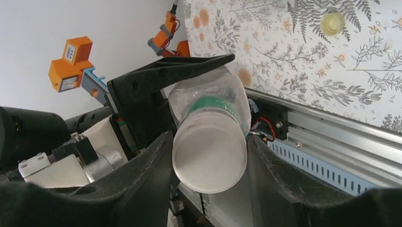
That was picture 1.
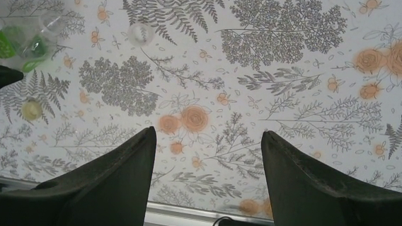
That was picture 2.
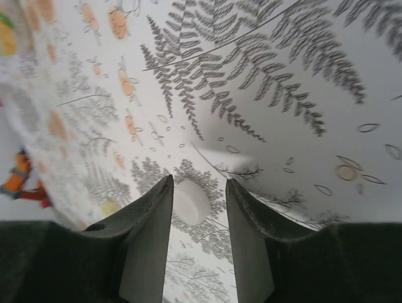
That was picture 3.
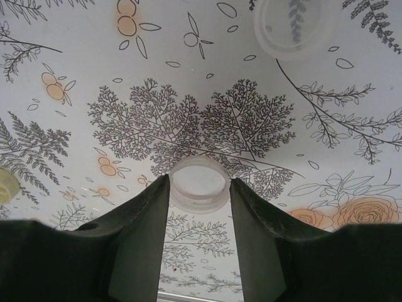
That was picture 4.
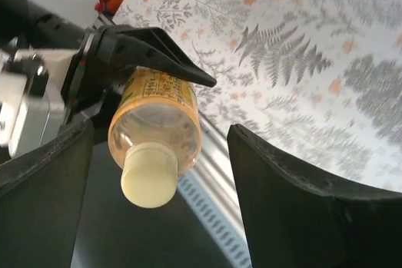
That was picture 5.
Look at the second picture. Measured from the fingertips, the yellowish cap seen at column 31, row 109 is 43 cm away.
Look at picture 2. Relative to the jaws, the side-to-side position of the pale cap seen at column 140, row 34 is 10 cm to the left.
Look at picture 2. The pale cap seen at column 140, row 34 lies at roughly 39 cm from the camera.
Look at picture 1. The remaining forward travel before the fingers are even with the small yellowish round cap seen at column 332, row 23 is 25 cm.
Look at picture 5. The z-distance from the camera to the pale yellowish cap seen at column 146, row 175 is 15 cm.
